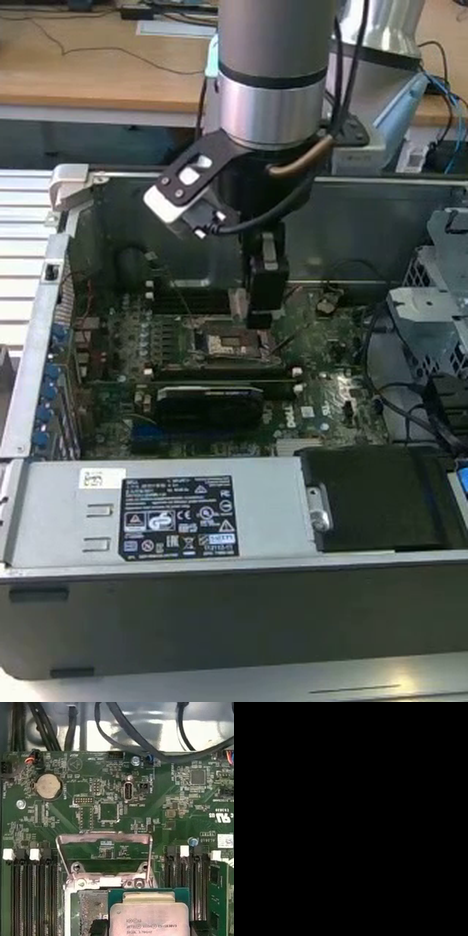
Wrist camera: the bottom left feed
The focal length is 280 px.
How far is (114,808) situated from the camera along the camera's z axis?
234mm

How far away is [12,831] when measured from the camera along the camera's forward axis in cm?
23.7

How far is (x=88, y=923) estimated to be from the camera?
227 millimetres

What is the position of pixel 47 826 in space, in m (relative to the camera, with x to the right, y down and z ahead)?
(-0.057, 0.006, 0.236)

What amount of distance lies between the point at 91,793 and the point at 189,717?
0.359 ft

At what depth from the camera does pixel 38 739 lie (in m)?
0.254

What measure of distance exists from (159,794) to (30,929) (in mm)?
152

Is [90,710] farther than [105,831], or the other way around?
[90,710]

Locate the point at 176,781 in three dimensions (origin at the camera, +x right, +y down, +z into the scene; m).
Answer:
(0.050, -0.031, 0.232)

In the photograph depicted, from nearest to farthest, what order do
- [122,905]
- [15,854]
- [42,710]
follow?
1. [122,905]
2. [15,854]
3. [42,710]

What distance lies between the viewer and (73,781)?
236mm

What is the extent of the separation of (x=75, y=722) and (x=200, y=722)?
11.1cm

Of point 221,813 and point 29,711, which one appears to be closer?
point 221,813

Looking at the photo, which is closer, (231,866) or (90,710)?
(231,866)

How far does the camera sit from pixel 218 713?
0.805 ft

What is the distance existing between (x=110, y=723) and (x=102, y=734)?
0.054 ft

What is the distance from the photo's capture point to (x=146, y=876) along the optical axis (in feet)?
0.730

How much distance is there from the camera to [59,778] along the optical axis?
0.776 ft

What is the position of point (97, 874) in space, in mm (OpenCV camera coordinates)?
(-15, 44, 226)

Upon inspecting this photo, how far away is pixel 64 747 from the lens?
24.8 centimetres

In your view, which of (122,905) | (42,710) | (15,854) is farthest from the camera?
(42,710)

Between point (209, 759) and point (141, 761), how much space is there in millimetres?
57

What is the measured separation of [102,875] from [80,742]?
11.7 cm
